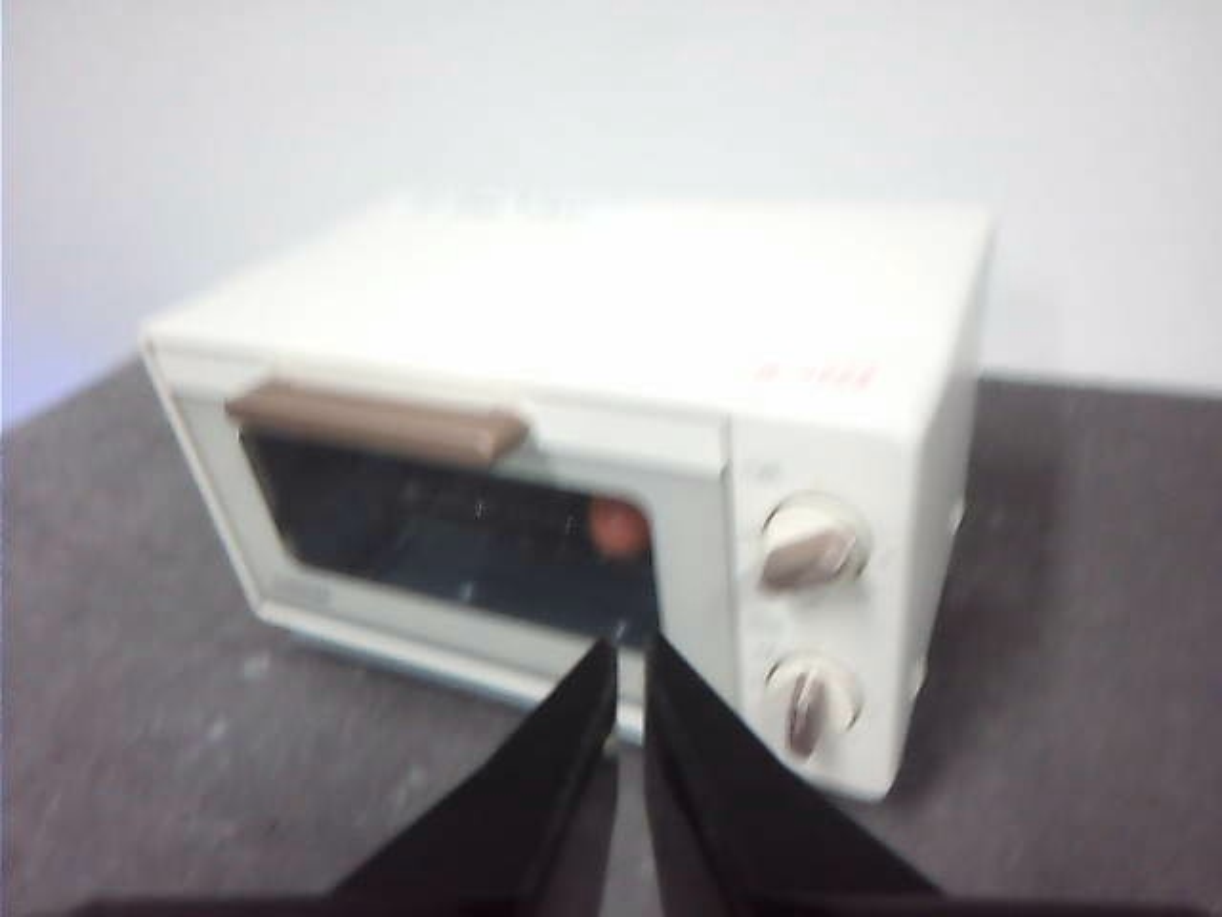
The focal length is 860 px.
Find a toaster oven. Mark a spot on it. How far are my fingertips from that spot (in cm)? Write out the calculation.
Where the fingertips would meet: at (633, 662), depth: about 12.3 cm
Toaster oven: at (489, 438), depth: about 31.7 cm
Ahead = object depth - fingertip depth = 31.7 - 12.3 = 19.4 cm
Right of the fingertips: about -5.1 cm
Down from the fingertips: about -3.6 cm
Straight-line distance = sqrt(ahead^2 + right^2 + down^2) = sqrt(19.4^2 + (-5.1)^2 + (-3.6)^2) = 20.4 cm
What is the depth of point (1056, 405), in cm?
65.2
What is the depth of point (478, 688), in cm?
45.3
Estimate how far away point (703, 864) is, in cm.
7.7
